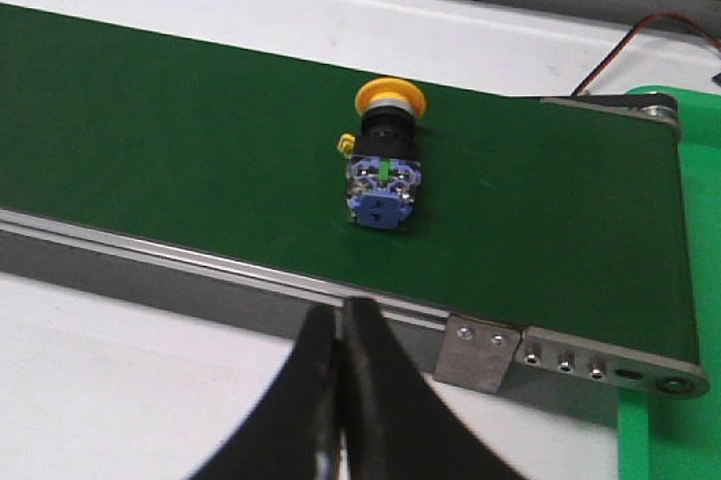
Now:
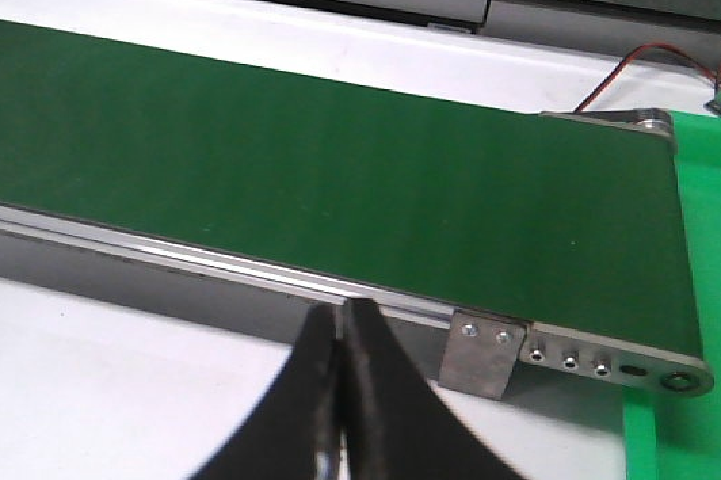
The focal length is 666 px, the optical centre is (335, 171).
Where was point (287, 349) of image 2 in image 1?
[287, 346]
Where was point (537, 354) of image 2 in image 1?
[532, 358]
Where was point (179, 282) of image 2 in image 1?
[173, 280]
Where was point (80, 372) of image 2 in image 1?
[77, 368]
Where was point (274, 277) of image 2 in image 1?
[268, 278]
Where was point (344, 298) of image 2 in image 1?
[343, 299]
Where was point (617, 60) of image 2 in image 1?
[625, 29]
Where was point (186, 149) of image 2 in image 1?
[177, 143]
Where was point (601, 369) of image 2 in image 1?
[596, 373]
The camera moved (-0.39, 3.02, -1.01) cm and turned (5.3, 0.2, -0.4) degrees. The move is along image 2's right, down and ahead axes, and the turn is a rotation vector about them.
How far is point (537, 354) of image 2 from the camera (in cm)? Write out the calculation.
Match in image 1: (532, 358)
Lens distortion: small
With the camera's turn undone = (532, 358) rotated by (-5.3, -0.2, 0.4) degrees = (534, 428)
Parallax in y = 428 − 354 = 74 px
Pixels from centre = 428 − 171 = 257 px
Depth = (focal length × move down − pixels from centre × move ahead) ÷ parallax = (666 × 3.02 − 257 × (-1.01)) ÷ 74 = (2011.32 − (-259.57)) ÷ 74 = 2270.89 ÷ 74 = 30.7 cm
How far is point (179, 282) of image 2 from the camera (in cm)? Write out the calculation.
Match in image 1: (173, 280)
Lens distortion: small
With the camera's turn undone = (173, 280) rotated by (-5.3, -0.2, 0.4) degrees = (166, 343)
Parallax in y = 343 − 282 = 61 px
Pixels from centre = 343 − 171 = 172 px
Depth = (focal length × move down − pixels from centre × move ahead) ÷ parallax = (666 × 3.02 − 172 × (-1.01)) ÷ 61 = (2011.32 − (-173.72)) ÷ 61 = 2185.04 ÷ 61 = 35.8 cm
